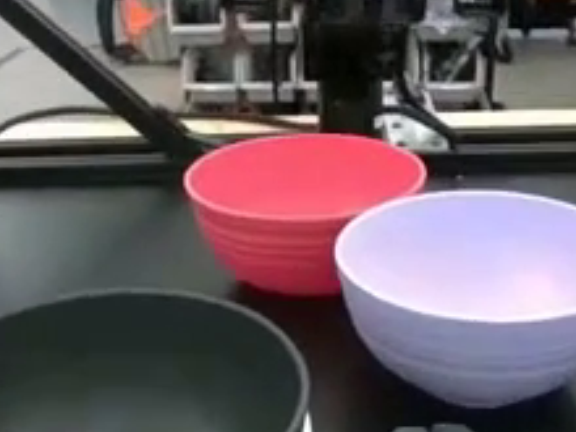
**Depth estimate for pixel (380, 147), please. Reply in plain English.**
56.1 centimeters.

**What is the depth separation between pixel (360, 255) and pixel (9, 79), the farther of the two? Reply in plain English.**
The gap is 299.2 centimeters.

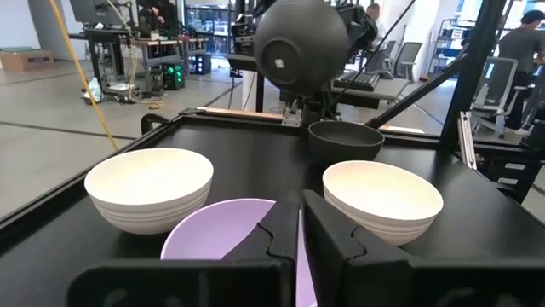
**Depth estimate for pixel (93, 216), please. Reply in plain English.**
38.3 centimeters.

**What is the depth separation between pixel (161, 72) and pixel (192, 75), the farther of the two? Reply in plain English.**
The gap is 98.7 centimeters.

